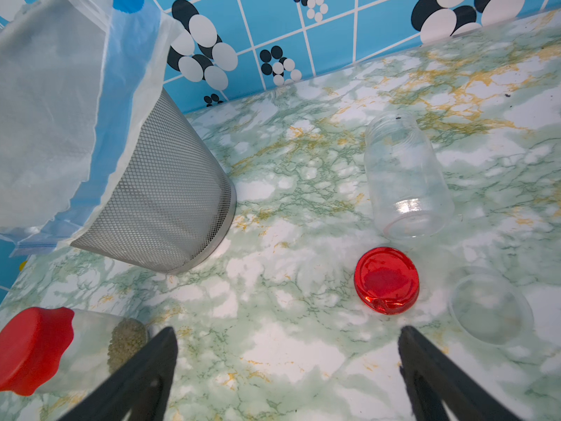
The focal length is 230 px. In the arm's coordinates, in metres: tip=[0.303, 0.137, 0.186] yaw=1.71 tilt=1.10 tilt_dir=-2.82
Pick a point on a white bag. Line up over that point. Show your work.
White bag: at (42, 106)
Spot straight below the gripper: (342, 364)
Gap right in the image ~ -0.135 m
Gap up in the image ~ 0.115 m
Image right, in the arm's axes = (cos(yaw), sin(yaw)) = (cos(1.71), sin(1.71)) = (-0.139, 0.990)
Image up, in the arm's axes = (-sin(yaw), cos(yaw)) = (-0.990, -0.139)
Move = gap right * image right + gap up * image up = -0.135 * (-0.139, 0.990) + 0.115 * (-0.990, -0.139) = (-0.095, -0.150) m
Target = tip + move = (0.303, 0.137) + (-0.095, -0.150) = (0.208, -0.013) m
Distance to move = sqrt((-0.095)**2 + (-0.150)**2) = 0.178 m
Lined up before moving (within 0.02 m)? 0.178 >= 0.02, so no
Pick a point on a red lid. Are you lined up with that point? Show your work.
Red lid: at (31, 344)
Spot straight below the gripper: (342, 364)
Gap right in the image ~ -0.256 m
Gap up in the image ~ 0.010 m
Image right, in the arm's axes = (cos(yaw), sin(yaw)) = (cos(1.71), sin(1.71)) = (-0.139, 0.990)
Image up, in the arm's axes = (-sin(yaw), cos(yaw)) = (-0.990, -0.139)
Move = gap right * image right + gap up * image up = -0.256 * (-0.139, 0.990) + 0.010 * (-0.990, -0.139) = (0.026, -0.255) m
Target = tip + move = (0.303, 0.137) + (0.026, -0.255) = (0.329, -0.118) m
Distance to move = sqrt(0.026**2 + (-0.255)**2) = 0.256 m
Lined up (within 0.02 m)? 0.256 >= 0.02, so no
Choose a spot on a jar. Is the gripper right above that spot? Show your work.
Jar: at (56, 349)
Spot straight below the gripper: (342, 364)
Gap right in the image ~ -0.252 m
Gap up in the image ~ 0.007 m
Image right, in the arm's axes = (cos(yaw), sin(yaw)) = (cos(1.71), sin(1.71)) = (-0.139, 0.990)
Image up, in the arm's axes = (-sin(yaw), cos(yaw)) = (-0.990, -0.139)
Move = gap right * image right + gap up * image up = -0.252 * (-0.139, 0.990) + 0.007 * (-0.990, -0.139) = (0.028, -0.250) m
Target = tip + move = (0.303, 0.137) + (0.028, -0.250) = (0.331, -0.113) m
Distance to move = sqrt(0.028**2 + (-0.250)**2) = 0.252 m
Lined up (within 0.02 m)? 0.252 >= 0.02, so no
